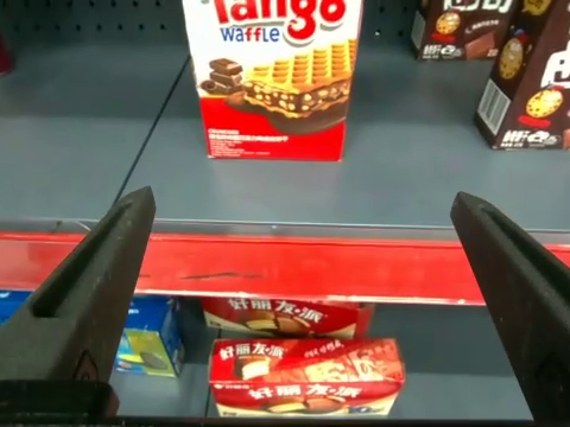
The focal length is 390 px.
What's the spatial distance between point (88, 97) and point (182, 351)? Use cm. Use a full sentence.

The Euclidean distance from point (88, 97) to point (182, 351) measures 41.1 centimeters.

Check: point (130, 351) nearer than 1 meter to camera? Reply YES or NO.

YES

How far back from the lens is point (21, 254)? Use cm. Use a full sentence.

Along the camera's viewing axis, point (21, 254) is 24.3 centimeters out.

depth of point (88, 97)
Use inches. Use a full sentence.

The camera is separated from point (88, 97) by 14.1 inches.

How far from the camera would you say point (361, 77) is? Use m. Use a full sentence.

Point (361, 77) has a depth from the camera of 0.394 meters.

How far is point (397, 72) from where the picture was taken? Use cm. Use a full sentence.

The estimated depth of point (397, 72) from the camera is 40.2 centimeters.

